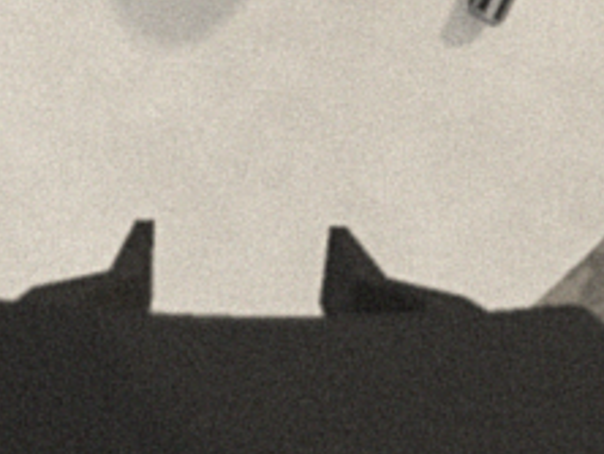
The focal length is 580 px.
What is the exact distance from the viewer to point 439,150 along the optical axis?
36.1 centimetres

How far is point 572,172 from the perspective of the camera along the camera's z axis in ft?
1.215

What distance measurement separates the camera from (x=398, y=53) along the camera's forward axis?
330 millimetres

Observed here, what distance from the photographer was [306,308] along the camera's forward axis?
420mm

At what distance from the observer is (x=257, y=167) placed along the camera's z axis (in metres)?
0.365

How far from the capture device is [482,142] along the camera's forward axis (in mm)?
359

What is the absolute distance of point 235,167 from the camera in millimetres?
365

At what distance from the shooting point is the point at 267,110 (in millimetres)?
346
